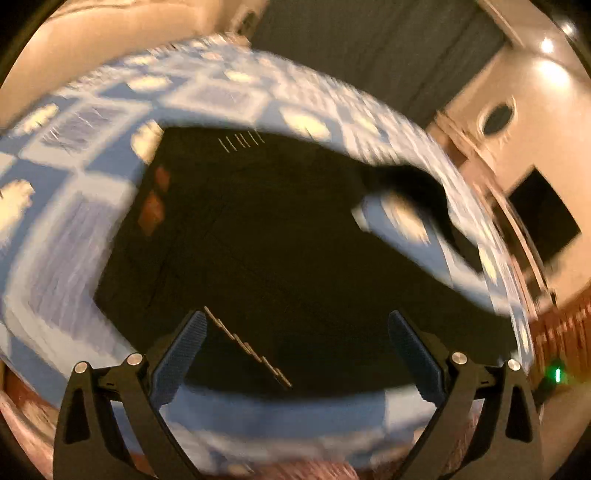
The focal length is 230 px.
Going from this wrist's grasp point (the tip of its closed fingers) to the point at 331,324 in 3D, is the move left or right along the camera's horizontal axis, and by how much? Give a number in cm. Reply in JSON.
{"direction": "right", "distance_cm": 3.4}

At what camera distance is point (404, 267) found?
313mm

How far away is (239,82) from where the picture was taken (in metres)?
0.550

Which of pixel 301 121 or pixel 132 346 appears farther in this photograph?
pixel 301 121

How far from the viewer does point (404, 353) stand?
0.087 meters

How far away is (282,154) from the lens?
35.4 cm

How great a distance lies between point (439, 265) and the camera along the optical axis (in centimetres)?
38.8

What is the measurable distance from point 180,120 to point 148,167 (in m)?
0.158

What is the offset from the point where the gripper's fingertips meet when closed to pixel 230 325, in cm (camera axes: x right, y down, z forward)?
(-5.7, 3.1, 4.8)

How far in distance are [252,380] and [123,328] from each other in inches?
4.65

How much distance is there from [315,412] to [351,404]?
42 mm

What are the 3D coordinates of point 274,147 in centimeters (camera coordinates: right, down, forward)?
(-4.0, -17.1, 36.0)

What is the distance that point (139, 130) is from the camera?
11.15 inches

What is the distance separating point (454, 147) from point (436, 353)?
2.891 meters

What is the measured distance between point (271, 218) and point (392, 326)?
19.3cm

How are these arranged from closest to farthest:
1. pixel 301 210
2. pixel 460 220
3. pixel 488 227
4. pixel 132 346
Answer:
pixel 132 346 → pixel 301 210 → pixel 460 220 → pixel 488 227

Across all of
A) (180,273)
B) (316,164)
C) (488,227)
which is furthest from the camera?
(488,227)

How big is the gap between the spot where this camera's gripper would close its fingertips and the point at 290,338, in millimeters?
78

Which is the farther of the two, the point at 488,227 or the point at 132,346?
the point at 488,227

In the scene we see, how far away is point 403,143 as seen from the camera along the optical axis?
0.799 metres

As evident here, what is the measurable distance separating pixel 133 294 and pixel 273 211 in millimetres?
183

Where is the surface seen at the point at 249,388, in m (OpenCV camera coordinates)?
(-0.040, 0.117, 0.158)

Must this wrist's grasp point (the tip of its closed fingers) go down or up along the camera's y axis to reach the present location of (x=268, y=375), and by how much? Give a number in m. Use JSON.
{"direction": "down", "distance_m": 0.074}

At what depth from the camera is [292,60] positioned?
1990 millimetres

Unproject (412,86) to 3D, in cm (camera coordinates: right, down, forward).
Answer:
(149.1, -207.5, 208.8)

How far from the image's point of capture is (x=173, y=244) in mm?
198

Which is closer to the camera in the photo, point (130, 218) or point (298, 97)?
point (130, 218)
